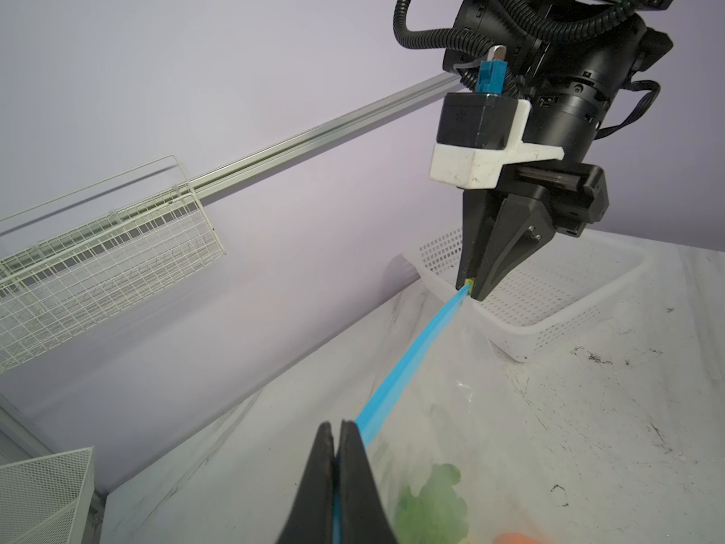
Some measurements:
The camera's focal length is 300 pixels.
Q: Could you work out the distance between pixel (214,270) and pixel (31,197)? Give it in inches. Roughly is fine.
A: They're about 10 inches apart.
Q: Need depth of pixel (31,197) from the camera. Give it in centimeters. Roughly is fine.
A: I'd estimate 38 centimeters.
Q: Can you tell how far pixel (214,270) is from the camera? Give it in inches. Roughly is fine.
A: About 22 inches from the camera.
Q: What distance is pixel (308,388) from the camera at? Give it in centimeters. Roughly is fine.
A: The camera is 59 centimeters from pixel (308,388).
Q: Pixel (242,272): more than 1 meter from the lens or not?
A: No.
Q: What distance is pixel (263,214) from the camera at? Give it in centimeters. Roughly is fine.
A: It's roughly 56 centimeters from the lens.
